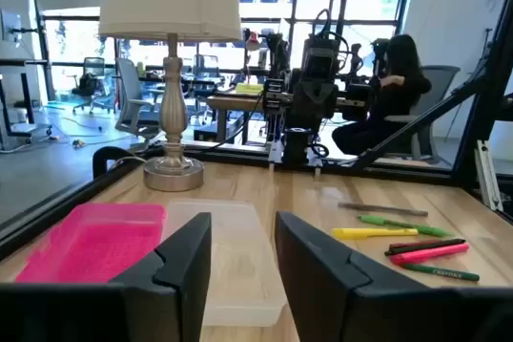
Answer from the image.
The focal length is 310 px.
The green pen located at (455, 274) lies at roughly 37.9 cm from the camera.
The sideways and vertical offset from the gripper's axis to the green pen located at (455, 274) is 28.6 cm to the right and 19.2 cm down.
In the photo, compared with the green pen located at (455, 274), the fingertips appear higher.
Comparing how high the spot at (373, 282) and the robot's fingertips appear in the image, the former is lower.
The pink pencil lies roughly 40.8 cm from the fingertips.
